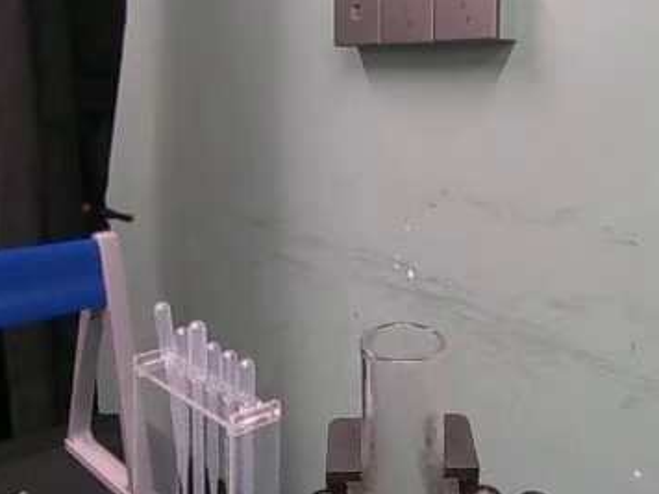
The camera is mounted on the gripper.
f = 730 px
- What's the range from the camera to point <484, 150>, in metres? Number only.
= 0.825
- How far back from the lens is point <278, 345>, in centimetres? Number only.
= 119.2
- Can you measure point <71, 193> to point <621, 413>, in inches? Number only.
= 30.4
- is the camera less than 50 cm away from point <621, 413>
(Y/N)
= N
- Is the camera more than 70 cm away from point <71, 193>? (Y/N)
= Y
